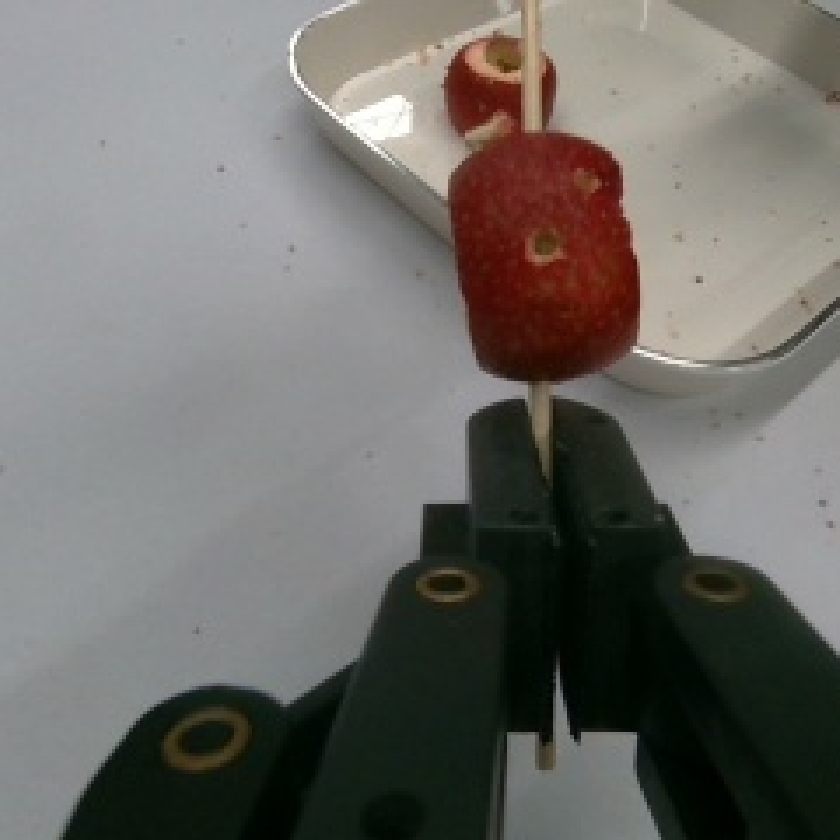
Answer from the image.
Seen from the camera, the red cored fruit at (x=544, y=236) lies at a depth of 8.2 centimetres.
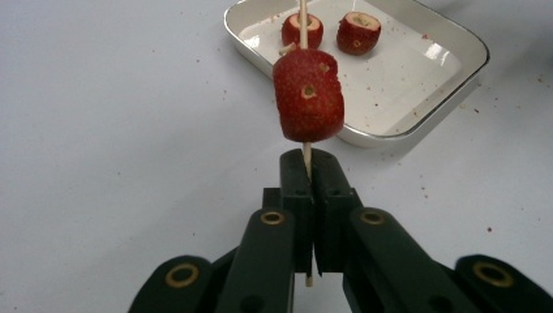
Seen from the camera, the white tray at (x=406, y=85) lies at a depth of 19.5 centimetres.
